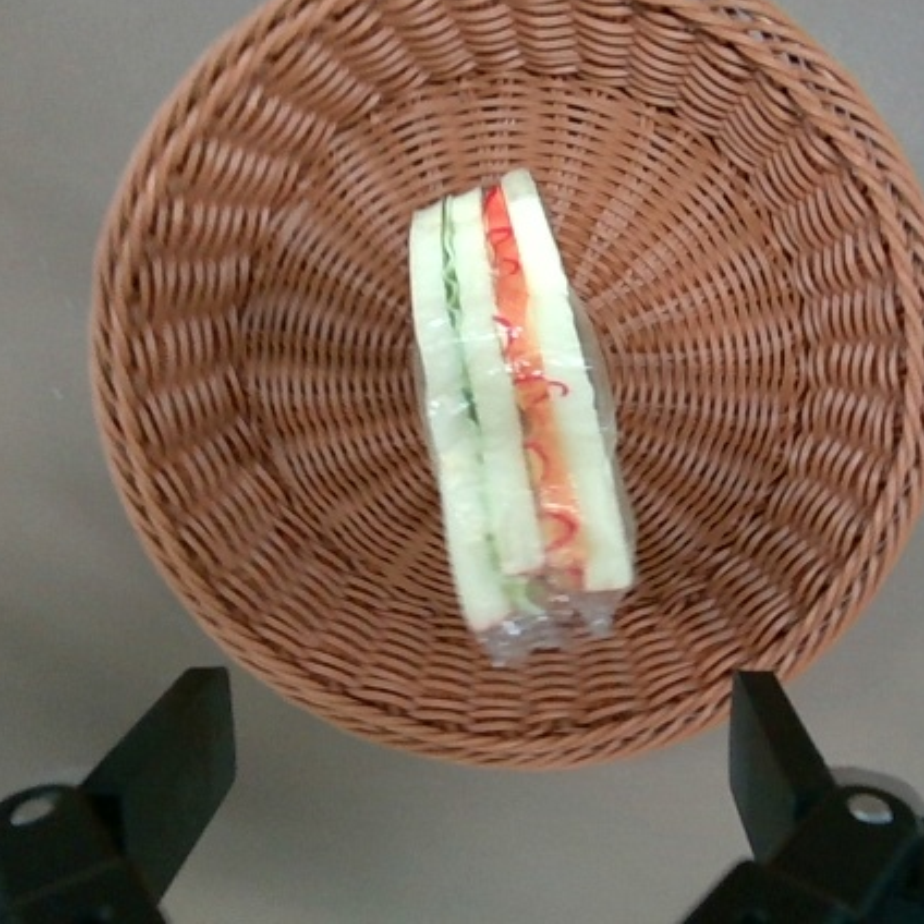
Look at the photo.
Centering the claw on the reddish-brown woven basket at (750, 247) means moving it 0.09 meters right and 0.09 meters up.
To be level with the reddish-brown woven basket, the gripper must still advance 0.17 meters.
